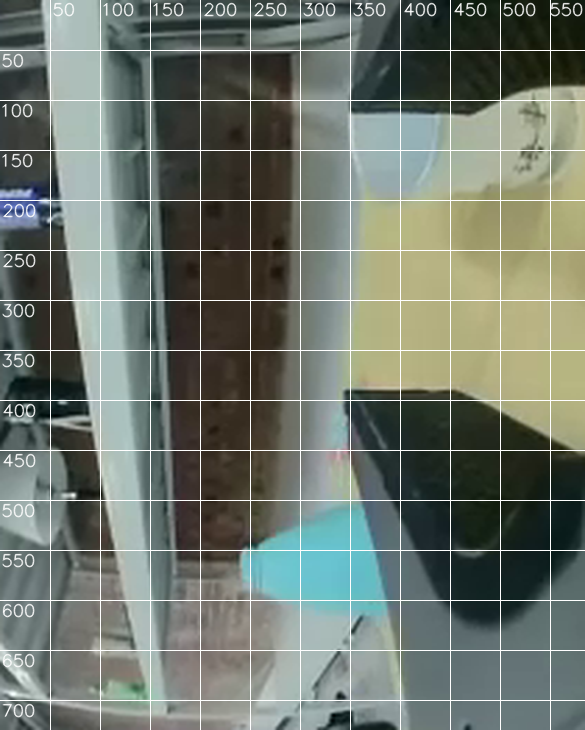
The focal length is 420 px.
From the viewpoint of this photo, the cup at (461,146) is 14.1 cm away.
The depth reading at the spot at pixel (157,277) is 100.2 cm.
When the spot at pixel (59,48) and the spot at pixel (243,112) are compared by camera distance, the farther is the spot at pixel (243,112).
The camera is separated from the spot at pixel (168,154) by 88.9 cm.
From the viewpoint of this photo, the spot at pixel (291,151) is 96.1 cm away.
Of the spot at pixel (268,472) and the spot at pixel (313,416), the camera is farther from the spot at pixel (268,472).
